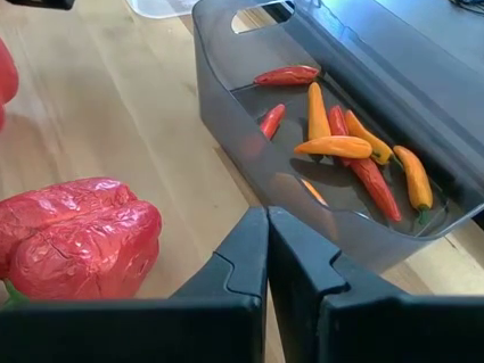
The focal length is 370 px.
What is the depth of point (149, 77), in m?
0.307
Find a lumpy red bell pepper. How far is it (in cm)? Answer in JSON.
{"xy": [66, 238], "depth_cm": 14.8}
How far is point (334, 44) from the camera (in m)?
0.320
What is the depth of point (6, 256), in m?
0.144
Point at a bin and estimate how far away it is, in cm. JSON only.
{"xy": [424, 101], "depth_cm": 26.9}
